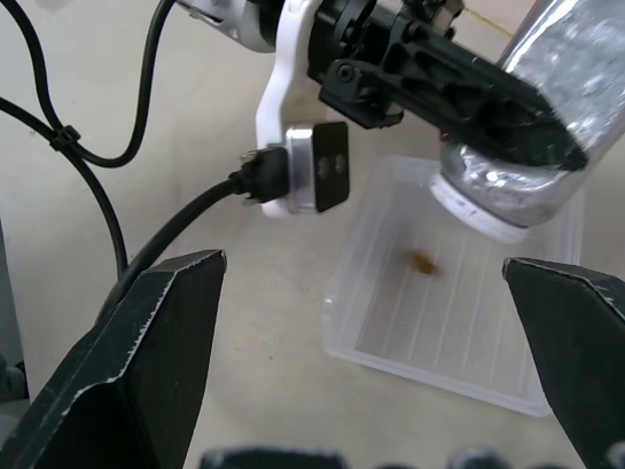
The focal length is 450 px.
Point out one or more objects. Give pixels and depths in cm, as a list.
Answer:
- box (470,330): 22.7 cm

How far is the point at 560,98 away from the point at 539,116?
0.01 m

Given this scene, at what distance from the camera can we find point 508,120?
140 millimetres

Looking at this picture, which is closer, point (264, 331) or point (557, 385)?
point (557, 385)

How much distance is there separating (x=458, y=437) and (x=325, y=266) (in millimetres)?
110

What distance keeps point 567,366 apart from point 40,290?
31.6cm

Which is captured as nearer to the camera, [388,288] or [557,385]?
[557,385]

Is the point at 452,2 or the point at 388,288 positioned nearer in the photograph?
the point at 452,2

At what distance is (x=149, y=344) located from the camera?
0.07 m

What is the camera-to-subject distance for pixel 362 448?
0.21 meters

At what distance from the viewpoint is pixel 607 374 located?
0.07 metres

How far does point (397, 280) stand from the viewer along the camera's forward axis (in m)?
0.25

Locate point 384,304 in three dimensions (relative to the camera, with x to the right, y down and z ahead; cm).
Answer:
(3.9, 3.7, 24.4)

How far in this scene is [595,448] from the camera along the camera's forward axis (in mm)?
71

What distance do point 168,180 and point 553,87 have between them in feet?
0.83

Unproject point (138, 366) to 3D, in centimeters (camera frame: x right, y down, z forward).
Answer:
(-2.3, 1.8, 6.2)

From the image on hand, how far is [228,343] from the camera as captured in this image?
0.25 meters

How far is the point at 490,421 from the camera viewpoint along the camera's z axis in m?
0.20
